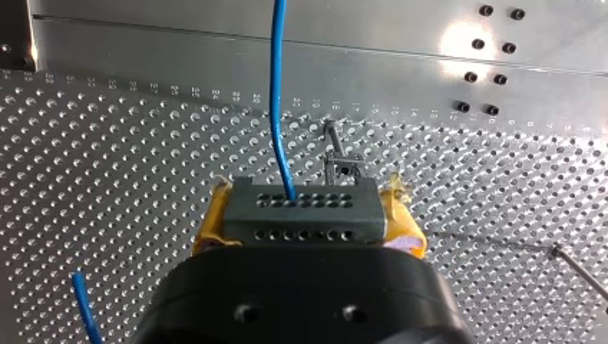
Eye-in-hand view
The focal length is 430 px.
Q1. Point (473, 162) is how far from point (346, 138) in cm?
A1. That's roughly 14 cm.

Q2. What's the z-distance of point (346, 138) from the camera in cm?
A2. About 44 cm.

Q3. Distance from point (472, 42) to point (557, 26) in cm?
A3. About 8 cm.

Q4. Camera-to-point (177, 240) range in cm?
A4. Estimated at 49 cm.

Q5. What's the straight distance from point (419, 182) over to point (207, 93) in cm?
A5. That's roughly 24 cm.

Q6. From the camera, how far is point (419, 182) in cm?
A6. Depth: 46 cm.

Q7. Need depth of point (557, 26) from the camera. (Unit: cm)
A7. 41 cm from the camera.

